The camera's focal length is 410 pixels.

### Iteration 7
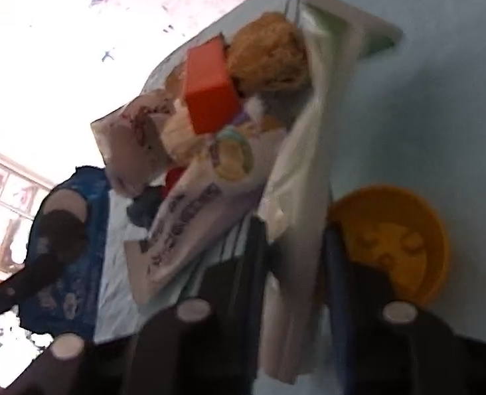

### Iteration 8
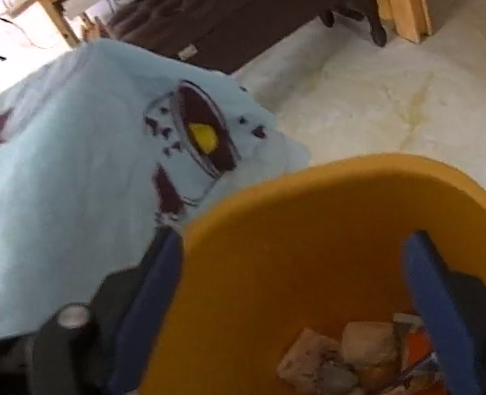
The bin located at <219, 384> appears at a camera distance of twenty-nine centimetres.
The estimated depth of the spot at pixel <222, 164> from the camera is thirty-six centimetres.
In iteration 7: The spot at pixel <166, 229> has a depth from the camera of twenty-one centimetres.
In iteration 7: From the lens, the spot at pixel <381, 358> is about seven centimetres away.
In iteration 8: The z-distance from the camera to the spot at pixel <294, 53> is one hundred forty-six centimetres.
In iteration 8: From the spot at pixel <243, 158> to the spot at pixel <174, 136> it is seven centimetres.
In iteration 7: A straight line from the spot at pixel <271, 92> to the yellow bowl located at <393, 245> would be eleven centimetres long.
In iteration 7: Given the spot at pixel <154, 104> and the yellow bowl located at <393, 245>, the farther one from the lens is the spot at pixel <154, 104>.
